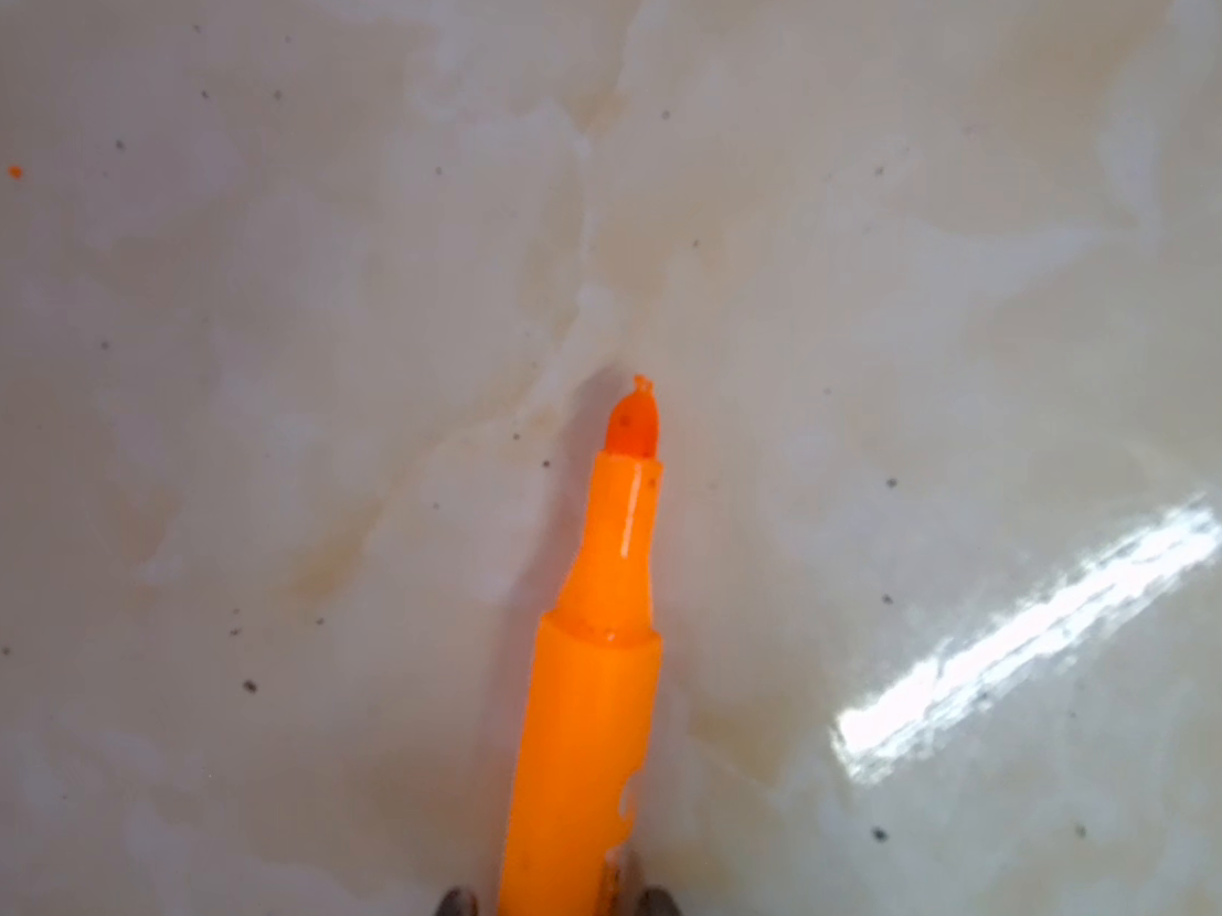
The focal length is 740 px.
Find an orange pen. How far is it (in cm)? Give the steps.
Pixel: (597, 646)
Edges: (517, 766), (628, 784)
Apparent size = sqrt((628 - 517)^2 + (784 - 766)^2) = 112 px
Actual size: about 1.3 cm
Distance from the camera = focal length * actual size / apparent size = 740 * 1.3 / 112 = 8.6 cm
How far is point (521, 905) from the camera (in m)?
0.088
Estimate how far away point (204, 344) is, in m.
0.097
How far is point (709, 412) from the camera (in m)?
0.091
